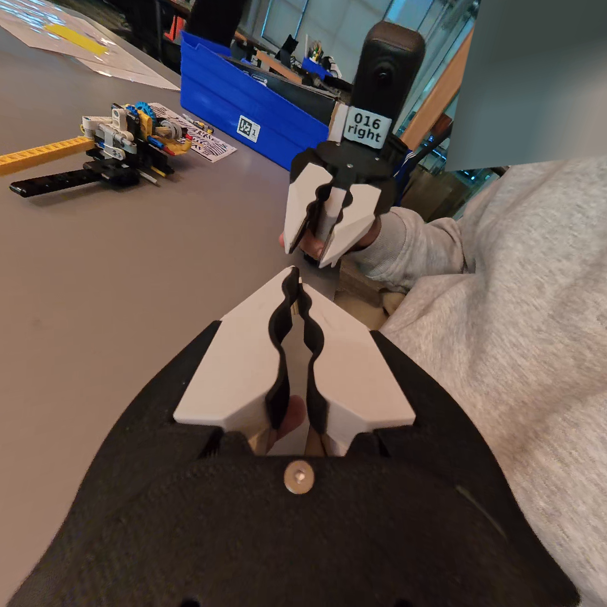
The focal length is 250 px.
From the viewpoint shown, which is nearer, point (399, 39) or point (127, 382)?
point (127, 382)

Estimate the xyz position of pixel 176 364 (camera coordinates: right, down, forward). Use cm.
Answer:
(-4.0, 1.9, 7.9)

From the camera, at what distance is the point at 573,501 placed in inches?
4.52

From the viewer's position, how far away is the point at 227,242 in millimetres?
273

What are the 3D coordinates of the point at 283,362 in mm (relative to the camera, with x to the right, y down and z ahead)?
(-6, 19, 81)

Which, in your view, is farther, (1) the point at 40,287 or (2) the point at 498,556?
(1) the point at 40,287

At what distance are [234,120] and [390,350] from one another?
55.7 centimetres

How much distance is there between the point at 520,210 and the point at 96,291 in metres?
0.35

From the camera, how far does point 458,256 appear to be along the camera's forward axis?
13.63 inches

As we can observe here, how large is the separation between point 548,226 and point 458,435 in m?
0.24

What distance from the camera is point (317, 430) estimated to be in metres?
0.08

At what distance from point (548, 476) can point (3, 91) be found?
0.55 m

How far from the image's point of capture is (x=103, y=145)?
0.25m

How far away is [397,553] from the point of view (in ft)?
0.14

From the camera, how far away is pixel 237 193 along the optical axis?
0.36m

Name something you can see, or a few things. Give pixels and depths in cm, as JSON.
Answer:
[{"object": "blue bin", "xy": [236, 108], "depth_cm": 46.3}, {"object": "sticker sheet", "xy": [210, 144], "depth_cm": 42.5}, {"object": "black beam", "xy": [56, 184], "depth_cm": 19.8}, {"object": "grey tabletop", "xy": [148, 296], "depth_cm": 18.5}, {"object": "long yellow toothed beam", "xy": [42, 154], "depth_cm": 19.6}, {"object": "half-built lego model", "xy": [131, 138], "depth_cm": 24.7}]

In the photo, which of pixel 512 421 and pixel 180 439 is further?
pixel 512 421

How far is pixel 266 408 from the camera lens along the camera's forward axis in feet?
0.23
